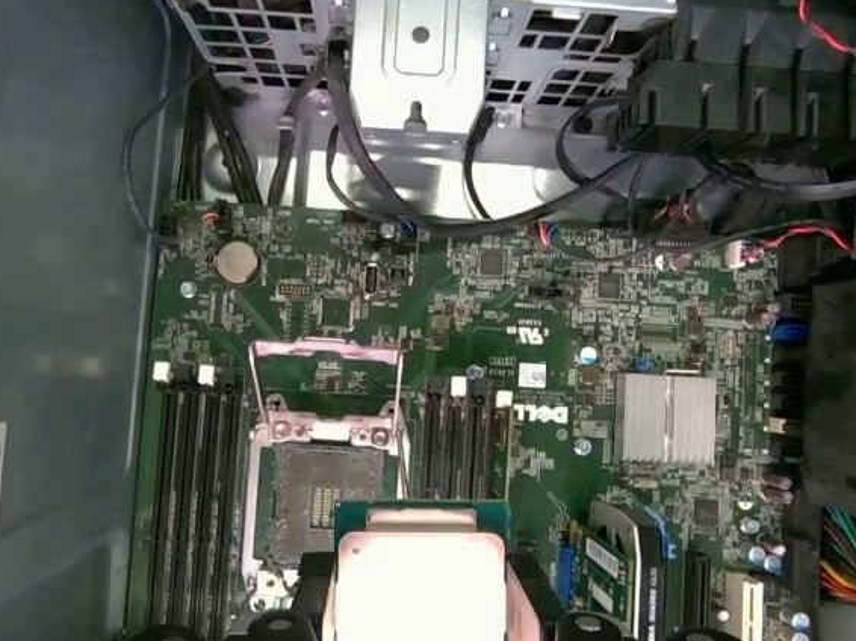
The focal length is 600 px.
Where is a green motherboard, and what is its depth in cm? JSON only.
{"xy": [537, 360], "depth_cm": 29.0}
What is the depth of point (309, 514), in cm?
28.1
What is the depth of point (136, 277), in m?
0.276
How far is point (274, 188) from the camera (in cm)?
30.7
